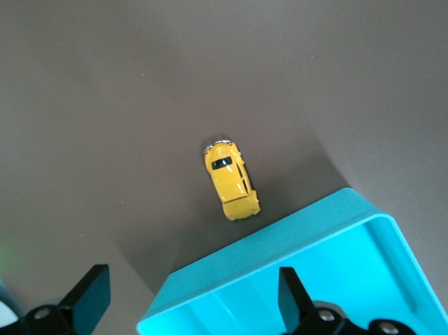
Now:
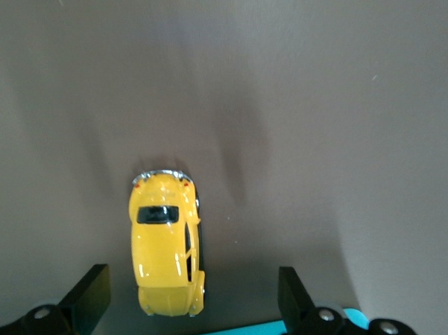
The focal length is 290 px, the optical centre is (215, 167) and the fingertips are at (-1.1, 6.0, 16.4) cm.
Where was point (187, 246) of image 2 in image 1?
[240, 175]
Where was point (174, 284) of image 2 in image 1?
[240, 195]
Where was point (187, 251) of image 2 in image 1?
[241, 177]
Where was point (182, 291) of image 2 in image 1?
[245, 199]
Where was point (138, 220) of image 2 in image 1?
[212, 169]
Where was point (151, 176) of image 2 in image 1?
[212, 146]
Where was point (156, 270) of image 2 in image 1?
[229, 193]
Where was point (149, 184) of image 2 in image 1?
[212, 150]
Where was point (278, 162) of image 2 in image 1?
[276, 118]
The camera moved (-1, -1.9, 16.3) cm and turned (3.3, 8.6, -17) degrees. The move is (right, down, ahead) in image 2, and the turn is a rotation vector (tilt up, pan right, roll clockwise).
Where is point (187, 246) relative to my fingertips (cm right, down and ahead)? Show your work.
Match in image 1: (240, 175)
Lens distortion: small
With the camera's turn undone = (240, 175) rotated by (-3.3, -8.6, 17) degrees = (191, 192)
Shift in y = 192 - 246 = -54 px
Pixels from centre = 192 - 167 = 25 px
Depth = (focal length * move down - pixels from centre * move ahead) / shift = (290 * (-1.9) - 25 * 16.3) / (-54) = (-551 - 407.5) / (-54) = -958.5 / (-54) = 17.8 cm
Right of the camera = (x - centre x) * depth / focal length = (187 - 215) * 17.8 / 290 = -1.7 cm
Down from the camera = (y - centre y) * depth / focal length = (246 - 167) * 17.8 / 290 = 4.8 cm
Offset = (right, down, depth) - fingertips = (-1.7, 4.8, 17.8) - (-1.1, 6.0, 16.4) = (-0.6, -1.2, 1.4) cm
Would the fingertips close on that exact spot? no
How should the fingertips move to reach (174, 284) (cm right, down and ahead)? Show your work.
Match in image 1: (240, 195)
Lens distortion: small
With the camera's turn undone = (240, 195) rotated by (-3.3, -8.6, 17) degrees = (185, 211)
Shift in y = 211 - 284 = -73 px
Pixels from centre = 211 - 167 = 44 px
Depth = (focal length * move down - pixels from centre * move ahead) / shift = (290 * (-1.9) - 44 * 16.3) / (-73) = (-551 - 717.2) / (-73) = -1268.2 / (-73) = 17.4 cm
Right of the camera = (x - centre x) * depth / focal length = (174 - 215) * 17.4 / 290 = -2.5 cm
Down from the camera = (y - centre y) * depth / focal length = (284 - 167) * 17.4 / 290 = 7.0 cm
Offset = (right, down, depth) - fingertips = (-2.5, 7.0, 17.4) - (-1.1, 6.0, 16.4) = (-1.4, 1.0, 1.0) cm
Would the fingertips close on that exact spot? maybe
